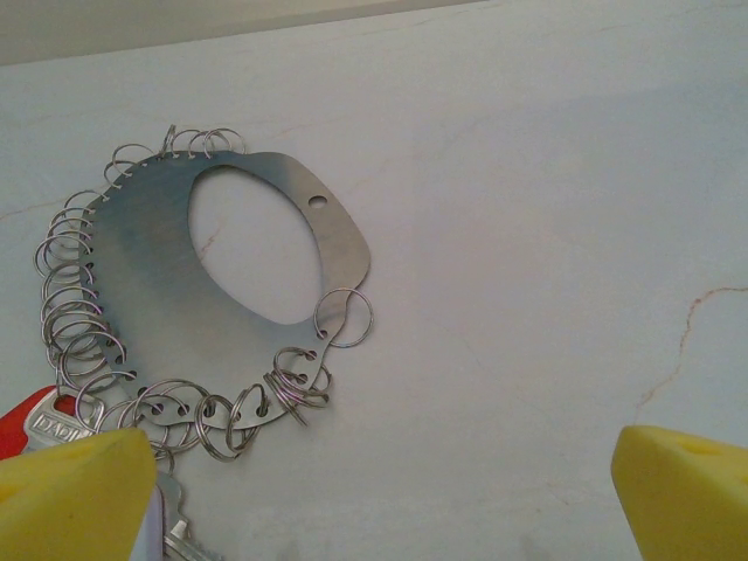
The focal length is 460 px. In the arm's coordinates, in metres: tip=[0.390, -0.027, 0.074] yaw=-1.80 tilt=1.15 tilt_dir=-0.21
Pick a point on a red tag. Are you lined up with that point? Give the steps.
Red tag: pixel (14, 438)
Spot straight below the gripper: (395, 519)
Error right in the picture ≈ -0.134 m
Error up in the picture ≈ 0.028 m
Picture right, in the arm's axes = (cos(yaw), sin(yaw)) = (cos(-1.80), sin(-1.80)) = (-0.227, -0.974)
Picture up, in the arm's axes = (-sin(yaw), cos(yaw)) = (0.974, -0.227)
Move = error right * picture right + error up * picture up = -0.134 * (-0.227, -0.974) + 0.028 * (0.974, -0.227) = (0.058, 0.124) m
Target = tip + move = (0.390, -0.027) + (0.058, 0.124) = (0.448, 0.097) m
Distance to move = sqrt(0.058^2 + 0.124^2) = 0.137 m
Lined up (within 0.02 m)? 0.137 >= 0.02, so no
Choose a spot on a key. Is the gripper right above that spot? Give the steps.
Key: pixel (178, 540)
Spot straight below the gripper: (395, 519)
Error right in the picture ≈ -0.066 m
Error up in the picture ≈ -0.004 m
Picture right, in the arm's axes = (cos(yaw), sin(yaw)) = (cos(-1.80), sin(-1.80)) = (-0.227, -0.974)
Picture up, in the arm's axes = (-sin(yaw), cos(yaw)) = (0.974, -0.227)
Move = error right * picture right + error up * picture up = -0.066 * (-0.227, -0.974) + (-0.004) * (0.974, -0.227) = (0.011, 0.065) m
Target = tip + move = (0.390, -0.027) + (0.011, 0.065) = (0.401, 0.038) m
Distance to move = sqrt(0.011^2 + 0.065^2) = 0.066 m
Lined up (within 0.02 m)? 0.066 >= 0.02, so no
